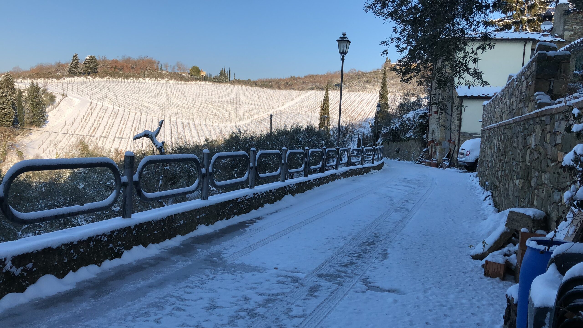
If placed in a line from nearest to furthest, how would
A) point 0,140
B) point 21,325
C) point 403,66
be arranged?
1. point 21,325
2. point 403,66
3. point 0,140

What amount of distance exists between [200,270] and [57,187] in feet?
52.2

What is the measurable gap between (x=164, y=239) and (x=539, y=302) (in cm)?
395

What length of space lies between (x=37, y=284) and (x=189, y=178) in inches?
599

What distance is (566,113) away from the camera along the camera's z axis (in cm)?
370

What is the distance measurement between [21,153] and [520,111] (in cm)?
4129

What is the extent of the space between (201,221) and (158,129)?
738 inches

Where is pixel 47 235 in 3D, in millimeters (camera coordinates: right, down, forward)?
(-2151, 627, 3453)

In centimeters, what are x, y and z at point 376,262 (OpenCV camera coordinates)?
(95, 110, 438)

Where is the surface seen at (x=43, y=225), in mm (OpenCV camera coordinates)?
(-8670, 2161, 13703)

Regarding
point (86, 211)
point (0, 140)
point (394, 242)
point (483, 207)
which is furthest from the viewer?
point (0, 140)

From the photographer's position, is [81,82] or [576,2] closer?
[576,2]

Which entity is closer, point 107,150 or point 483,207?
point 483,207

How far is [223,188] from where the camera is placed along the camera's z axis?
6.43 meters

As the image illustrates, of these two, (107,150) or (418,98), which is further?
(418,98)

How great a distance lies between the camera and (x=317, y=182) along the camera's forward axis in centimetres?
1025

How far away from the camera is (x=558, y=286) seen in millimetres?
1862

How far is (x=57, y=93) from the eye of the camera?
5788 centimetres

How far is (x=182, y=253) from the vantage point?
14.3ft

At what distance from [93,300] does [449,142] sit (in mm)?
25154

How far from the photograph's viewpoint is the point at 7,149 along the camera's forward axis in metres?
37.8

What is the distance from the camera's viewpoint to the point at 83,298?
3.07 metres

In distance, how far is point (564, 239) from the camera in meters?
3.14
